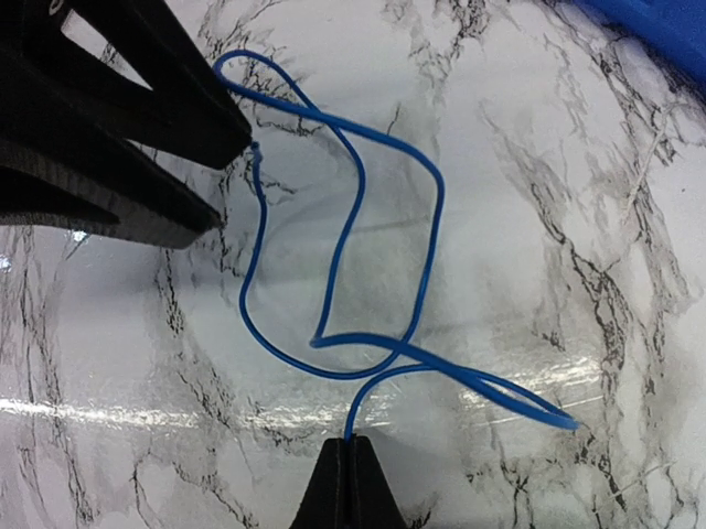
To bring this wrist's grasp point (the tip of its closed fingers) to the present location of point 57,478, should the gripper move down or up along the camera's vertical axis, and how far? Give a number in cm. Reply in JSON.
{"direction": "down", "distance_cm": 4.1}

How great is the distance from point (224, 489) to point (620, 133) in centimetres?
17.9

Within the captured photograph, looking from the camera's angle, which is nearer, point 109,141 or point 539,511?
point 109,141

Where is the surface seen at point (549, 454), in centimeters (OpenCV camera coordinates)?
(5.6, 5.3, 8.5)

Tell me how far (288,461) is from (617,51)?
0.198 m

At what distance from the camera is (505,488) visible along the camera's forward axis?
85 mm

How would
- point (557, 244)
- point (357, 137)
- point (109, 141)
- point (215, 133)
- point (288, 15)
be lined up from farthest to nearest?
1. point (288, 15)
2. point (357, 137)
3. point (557, 244)
4. point (215, 133)
5. point (109, 141)

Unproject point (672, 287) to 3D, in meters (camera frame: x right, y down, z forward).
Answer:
(0.103, 0.008, 0.088)

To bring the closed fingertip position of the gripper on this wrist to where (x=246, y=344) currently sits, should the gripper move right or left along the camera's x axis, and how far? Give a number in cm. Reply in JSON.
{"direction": "left", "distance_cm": 3.1}

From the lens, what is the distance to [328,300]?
11.1 cm

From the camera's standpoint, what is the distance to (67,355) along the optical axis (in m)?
0.127

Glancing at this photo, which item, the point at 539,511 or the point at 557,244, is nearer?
the point at 539,511

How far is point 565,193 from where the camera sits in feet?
0.343

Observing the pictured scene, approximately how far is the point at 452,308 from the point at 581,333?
0.129 ft

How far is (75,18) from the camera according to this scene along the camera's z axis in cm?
23.7

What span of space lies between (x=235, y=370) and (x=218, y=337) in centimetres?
1.2

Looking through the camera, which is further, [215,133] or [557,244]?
[557,244]

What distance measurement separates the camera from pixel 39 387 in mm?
126

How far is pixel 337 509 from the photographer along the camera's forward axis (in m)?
0.062

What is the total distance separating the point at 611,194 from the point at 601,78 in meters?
0.053

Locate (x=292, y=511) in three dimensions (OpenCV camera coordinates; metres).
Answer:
(-0.015, 0.073, 0.094)

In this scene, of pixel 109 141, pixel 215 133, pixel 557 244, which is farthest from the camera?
pixel 557 244

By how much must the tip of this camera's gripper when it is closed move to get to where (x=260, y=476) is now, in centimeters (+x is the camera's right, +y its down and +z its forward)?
(-2.6, 1.2, 0.6)

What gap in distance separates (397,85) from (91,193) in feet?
0.376

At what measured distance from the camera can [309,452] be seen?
9.9 centimetres

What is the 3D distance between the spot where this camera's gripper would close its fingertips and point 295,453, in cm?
1.7

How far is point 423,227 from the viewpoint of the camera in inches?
4.38
